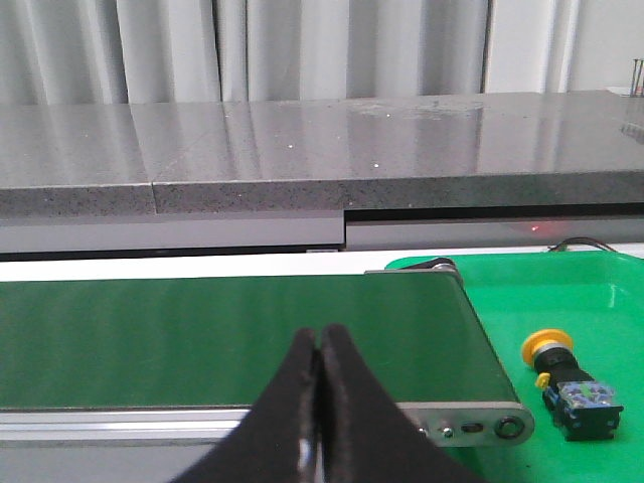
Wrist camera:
<question>Estimate the button at (566, 377)'s real width, not how big it looks in the image. [meters] Return JSON.</question>
<answer>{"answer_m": 0.036}</answer>
<question>For this photo, is the green conveyor belt at (232, 333) or the green tray at (594, 292) closer to the camera? Return JSON.</question>
<answer>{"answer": "green conveyor belt"}</answer>
<question>How far from the camera would you say the button at (566, 377) is in meters? Return JSON.</question>
<answer>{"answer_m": 0.346}</answer>
